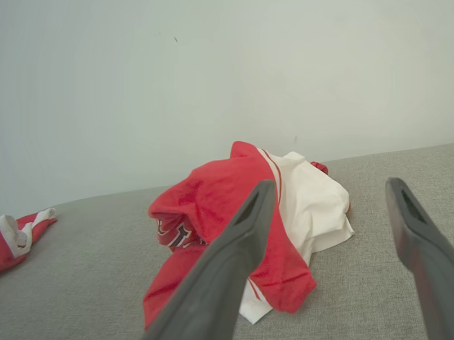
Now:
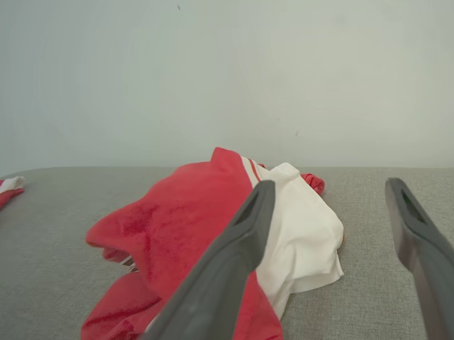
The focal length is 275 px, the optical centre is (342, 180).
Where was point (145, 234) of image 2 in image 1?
[195, 203]
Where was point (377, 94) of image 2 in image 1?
[364, 91]
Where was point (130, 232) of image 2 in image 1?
[183, 202]
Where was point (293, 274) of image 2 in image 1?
[312, 232]
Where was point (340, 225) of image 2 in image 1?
[346, 192]
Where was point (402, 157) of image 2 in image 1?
[395, 146]
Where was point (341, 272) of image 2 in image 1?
[352, 231]
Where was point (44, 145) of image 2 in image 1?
[63, 184]
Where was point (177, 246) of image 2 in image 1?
[220, 209]
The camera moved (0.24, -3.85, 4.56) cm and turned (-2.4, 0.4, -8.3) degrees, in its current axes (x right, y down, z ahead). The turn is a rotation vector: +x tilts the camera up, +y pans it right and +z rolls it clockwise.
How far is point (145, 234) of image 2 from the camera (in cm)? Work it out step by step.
Same point in image 1: (195, 203)
Lens distortion: small
Corrected for the turn = (195, 203) rotated by (2.4, -0.4, 8.3) degrees = (192, 170)
Parallax in y = 170 - 234 = -64 px
Pixels from centre = 170 - 180 = -10 px
Depth = (focal length × move down - pixels from centre × move ahead) / parallax = (275 × (-3.85) - (-10) × 4.56) / (-64) = (-1058.75 - (-45.6)) / (-64) = -1013.15 / (-64) = 15.8 cm
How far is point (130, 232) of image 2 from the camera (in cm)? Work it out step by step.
Same point in image 1: (183, 202)
Lens distortion: too large to triangulate
Depth ≈ 15.2 cm
